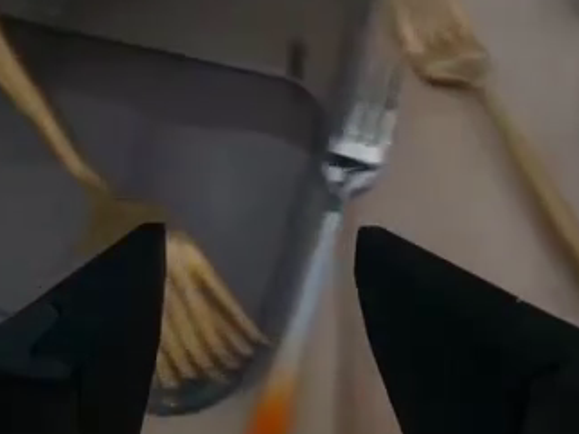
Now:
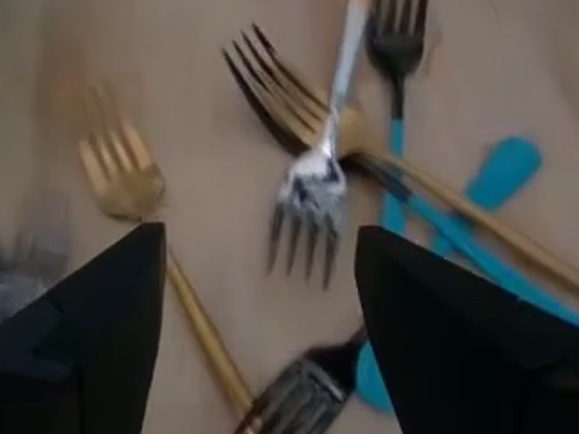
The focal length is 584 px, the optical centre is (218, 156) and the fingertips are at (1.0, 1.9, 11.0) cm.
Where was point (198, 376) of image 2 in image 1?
[535, 237]
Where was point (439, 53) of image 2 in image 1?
out of view
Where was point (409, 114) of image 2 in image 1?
out of view
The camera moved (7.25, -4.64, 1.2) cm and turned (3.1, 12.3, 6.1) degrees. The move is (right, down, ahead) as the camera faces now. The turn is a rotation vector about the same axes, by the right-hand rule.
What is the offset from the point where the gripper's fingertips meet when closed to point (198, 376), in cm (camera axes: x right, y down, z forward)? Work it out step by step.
Match in image 1: (535, 237)
Lens distortion: small
Corrected for the turn = (535, 237) rotated by (-3.1, -12.3, -6.1) degrees = (397, 236)
Shift in x = 397 − 198 = 199 px
Pixels from centre = 397 − 218 = 179 px
Depth = (focal length × move right − pixels from centre × move ahead) ÷ shift = (584 × 7.25 − 179 × 1.2) ÷ 199 = (4234 − 214.8) ÷ 199 = 4019.2 ÷ 199 = 20.2 cm
Right of the camera = (x − centre x) × depth ÷ focal length = (198 − 218) × 20.2 ÷ 584 = -0.7 cm
Down from the camera = (y − centre y) × depth ÷ focal length = (376 − 156) × 20.2 ÷ 584 = 7.6 cm
Offset = (right, down, depth) − fingertips = (-0.7, 7.6, 20.2) − (1.0, 1.9, 11.0) = (-1.7, 5.7, 9.2) cm
Between the fingers? no
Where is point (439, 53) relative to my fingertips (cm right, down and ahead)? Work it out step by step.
Match in image 1: out of view, so can't triangulate
Depth by eye ≈ 27.2 cm
Right of the camera = (x − centre x) × depth ÷ focal length = (439 − 218) × 27.2 ÷ 584 = 10.3 cm
Down from the camera = (y − centre y) × depth ÷ focal length = (53 − 156) × 27.2 ÷ 584 = -4.8 cm
Offset = (right, down, depth) − fingertips = (10.3, -4.8, 27.2) − (1.0, 1.9, 11.0) = (9.3, -6.7, 16.2) cm
Between the fingers? no
